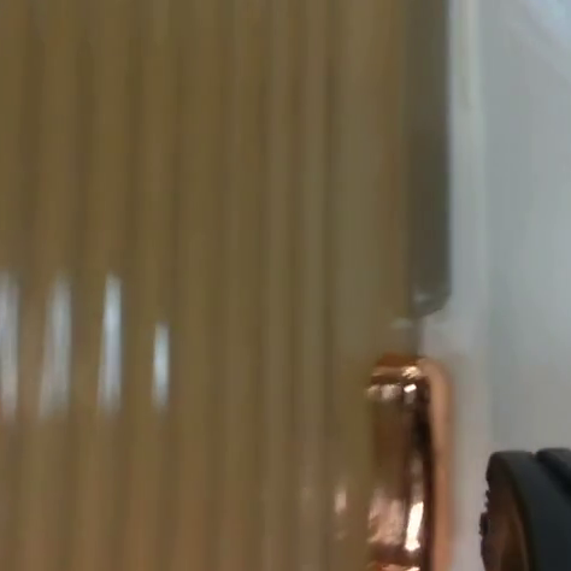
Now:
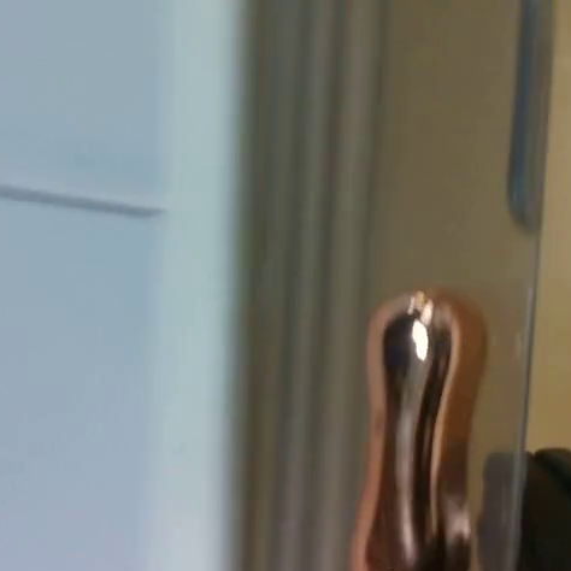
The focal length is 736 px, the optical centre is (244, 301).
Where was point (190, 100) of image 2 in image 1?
out of view
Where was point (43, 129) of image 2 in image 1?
out of view
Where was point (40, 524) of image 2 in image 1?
out of view
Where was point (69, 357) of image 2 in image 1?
out of view
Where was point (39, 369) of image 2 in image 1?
out of view
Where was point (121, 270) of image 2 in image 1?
out of view
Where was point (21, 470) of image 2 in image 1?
out of view
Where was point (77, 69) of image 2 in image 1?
out of view
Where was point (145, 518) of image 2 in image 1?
out of view
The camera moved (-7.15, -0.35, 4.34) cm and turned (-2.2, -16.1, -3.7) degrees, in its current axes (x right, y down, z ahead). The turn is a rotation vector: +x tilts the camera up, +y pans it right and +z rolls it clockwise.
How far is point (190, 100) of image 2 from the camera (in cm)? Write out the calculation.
In image 1: out of view, so can't triangulate
Depth ≈ 38.3 cm
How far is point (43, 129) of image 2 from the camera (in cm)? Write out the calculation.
In image 1: out of view, so can't triangulate
Depth ≈ 35.1 cm
